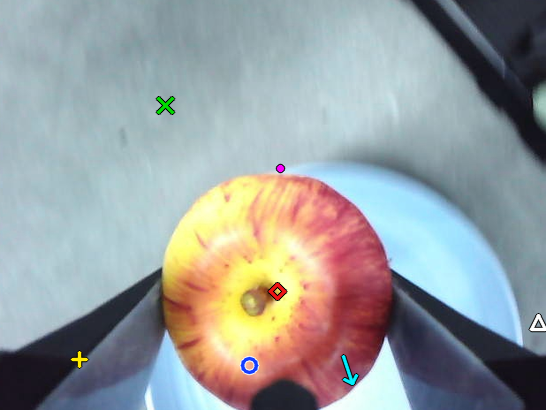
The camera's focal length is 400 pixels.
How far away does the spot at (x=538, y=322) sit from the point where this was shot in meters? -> I'd say 0.240 meters.
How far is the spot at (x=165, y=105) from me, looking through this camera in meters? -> Depth: 0.237 meters.
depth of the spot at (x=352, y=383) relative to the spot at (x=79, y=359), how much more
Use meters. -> About 0.029 meters.
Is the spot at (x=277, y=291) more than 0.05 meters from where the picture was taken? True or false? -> true
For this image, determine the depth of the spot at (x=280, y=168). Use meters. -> I'd estimate 0.239 meters.
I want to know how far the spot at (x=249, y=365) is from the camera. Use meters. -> Roughly 0.105 meters.
